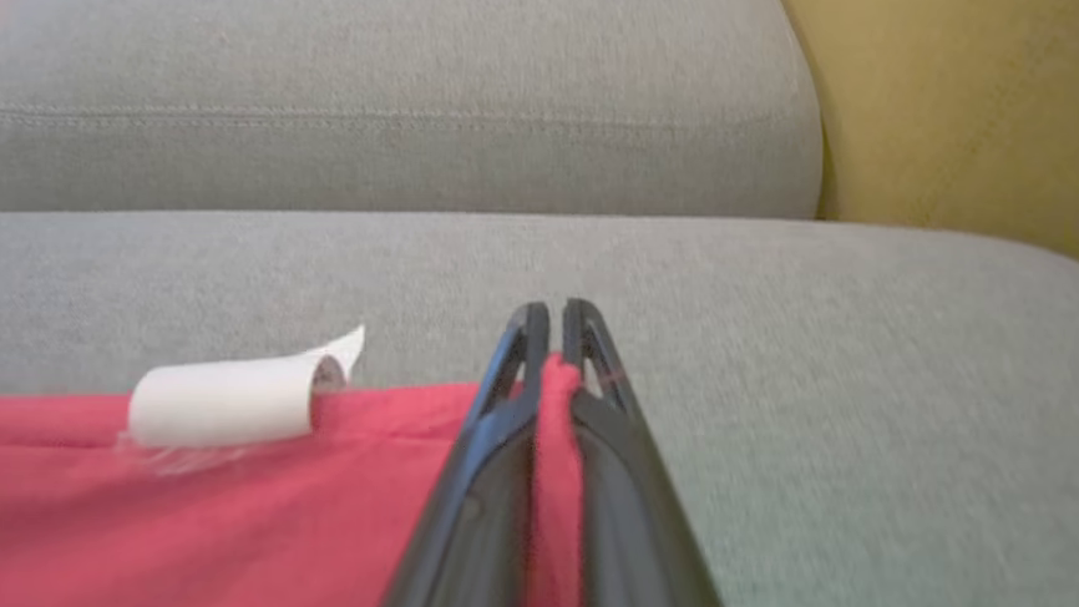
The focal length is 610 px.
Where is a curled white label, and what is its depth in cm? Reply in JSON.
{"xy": [228, 396], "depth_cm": 16.3}
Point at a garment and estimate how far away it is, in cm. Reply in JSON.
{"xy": [61, 535], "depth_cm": 14.5}
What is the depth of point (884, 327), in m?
0.221
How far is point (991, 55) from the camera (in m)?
0.295
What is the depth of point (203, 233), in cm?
24.6
